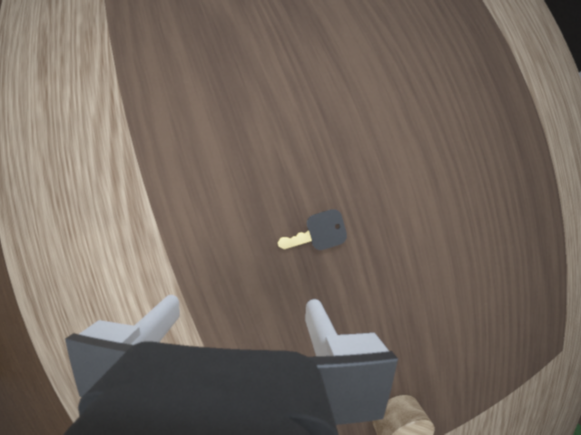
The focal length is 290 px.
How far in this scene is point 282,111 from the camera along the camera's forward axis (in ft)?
0.653

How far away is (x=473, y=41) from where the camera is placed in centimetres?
20.7

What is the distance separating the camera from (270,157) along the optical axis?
0.200 m

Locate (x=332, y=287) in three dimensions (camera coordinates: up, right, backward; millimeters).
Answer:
(-51, 31, -206)

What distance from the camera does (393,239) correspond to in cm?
20.7

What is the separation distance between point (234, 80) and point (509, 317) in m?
0.325

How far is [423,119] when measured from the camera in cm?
20.6

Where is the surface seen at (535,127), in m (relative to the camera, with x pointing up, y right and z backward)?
(0.089, 0.251, -0.214)

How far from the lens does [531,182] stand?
0.705 ft

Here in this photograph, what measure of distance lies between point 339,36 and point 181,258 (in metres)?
0.211

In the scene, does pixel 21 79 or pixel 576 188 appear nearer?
pixel 21 79

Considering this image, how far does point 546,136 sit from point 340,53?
0.236 metres

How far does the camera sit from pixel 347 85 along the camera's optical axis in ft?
0.660

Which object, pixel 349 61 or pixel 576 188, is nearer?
pixel 349 61

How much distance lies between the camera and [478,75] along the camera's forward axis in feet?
0.682

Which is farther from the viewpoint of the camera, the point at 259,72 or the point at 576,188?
the point at 576,188

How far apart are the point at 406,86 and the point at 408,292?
0.527ft
